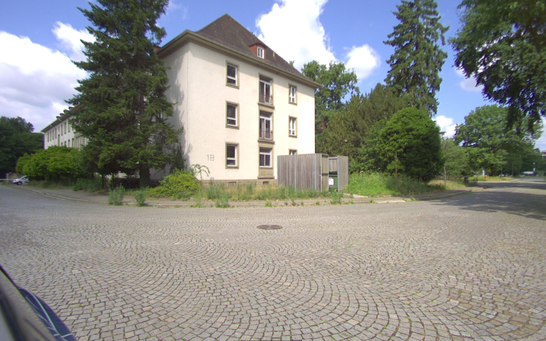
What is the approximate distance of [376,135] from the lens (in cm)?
2824

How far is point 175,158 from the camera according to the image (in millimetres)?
20975

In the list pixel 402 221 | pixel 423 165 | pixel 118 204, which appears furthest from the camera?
pixel 423 165

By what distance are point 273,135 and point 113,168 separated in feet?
47.6

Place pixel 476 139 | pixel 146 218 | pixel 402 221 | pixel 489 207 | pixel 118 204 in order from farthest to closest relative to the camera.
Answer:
pixel 476 139
pixel 118 204
pixel 489 207
pixel 146 218
pixel 402 221

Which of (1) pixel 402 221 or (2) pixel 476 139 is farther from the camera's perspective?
(2) pixel 476 139

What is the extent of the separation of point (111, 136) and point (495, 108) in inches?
3195

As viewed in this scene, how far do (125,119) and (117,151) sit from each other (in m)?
4.04

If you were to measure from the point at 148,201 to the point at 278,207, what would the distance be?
7.86 meters

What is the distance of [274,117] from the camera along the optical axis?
29008mm

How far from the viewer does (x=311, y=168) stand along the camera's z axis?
1790cm

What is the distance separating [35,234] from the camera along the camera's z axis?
710 centimetres

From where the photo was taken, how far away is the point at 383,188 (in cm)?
1925

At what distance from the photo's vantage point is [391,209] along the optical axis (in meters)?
12.1

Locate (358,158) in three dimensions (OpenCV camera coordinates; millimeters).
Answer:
(10966, -1296, 34542)

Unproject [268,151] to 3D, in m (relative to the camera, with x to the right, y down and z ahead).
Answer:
(-0.09, -1.78, 29.34)

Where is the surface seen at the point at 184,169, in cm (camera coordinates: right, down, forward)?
(-599, 2, 2017)

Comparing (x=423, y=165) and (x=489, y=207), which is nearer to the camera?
(x=489, y=207)

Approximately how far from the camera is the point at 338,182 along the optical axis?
19697 millimetres

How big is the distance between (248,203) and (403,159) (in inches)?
604

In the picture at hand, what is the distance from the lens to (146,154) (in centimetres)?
1854

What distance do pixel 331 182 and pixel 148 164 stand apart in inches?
495

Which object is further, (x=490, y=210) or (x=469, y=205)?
(x=469, y=205)
